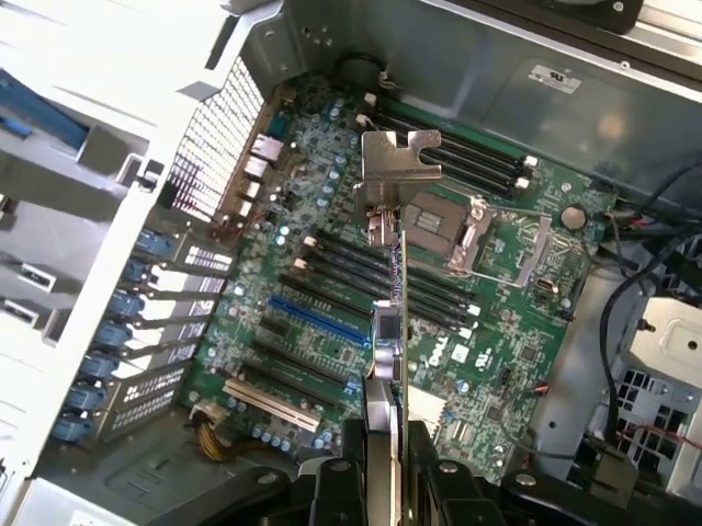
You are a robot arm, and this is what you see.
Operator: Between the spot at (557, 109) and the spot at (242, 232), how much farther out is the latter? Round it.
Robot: around 3 inches
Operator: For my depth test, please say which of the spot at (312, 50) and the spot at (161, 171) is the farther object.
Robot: the spot at (312, 50)
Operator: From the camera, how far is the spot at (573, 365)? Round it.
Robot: around 14 inches
